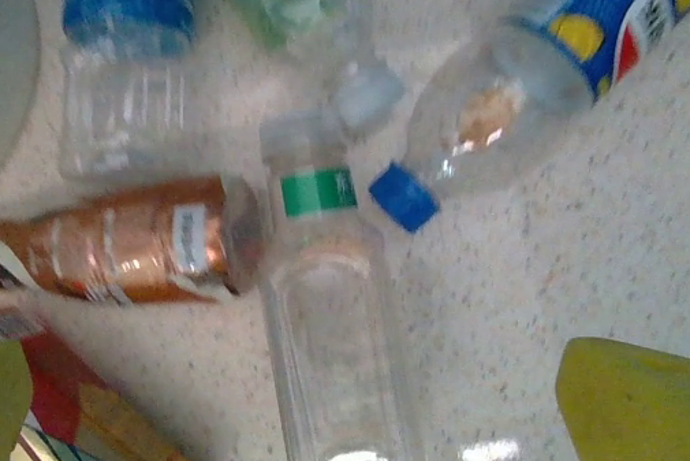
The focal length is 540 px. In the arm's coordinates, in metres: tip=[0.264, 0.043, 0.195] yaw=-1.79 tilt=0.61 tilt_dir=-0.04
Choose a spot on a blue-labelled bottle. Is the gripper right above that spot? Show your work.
Blue-labelled bottle: at (492, 114)
Where the gripper would land: (329, 294)
Gap right in the image ≈ 0.071 m
Gap up in the image ≈ 0.075 m
Image right, in the arm's axes = (cos(yaw), sin(yaw)) = (cos(-1.79), sin(-1.79)) = (-0.217, -0.976)
Image up, in the arm's axes = (-sin(yaw), cos(yaw)) = (0.976, -0.217)
Move = gap right · image right + gap up · image up = 0.071 · (-0.217, -0.976) + 0.075 · (0.976, -0.217) = (0.058, -0.086) m
Goal = tip + move = (0.264, 0.043) + (0.058, -0.086) = (0.322, -0.043) m
Distance to move = √(0.058² + (-0.086)²) = 0.104 m
Lined up (within 0.02 m)? 0.104 ≥ 0.02, so no
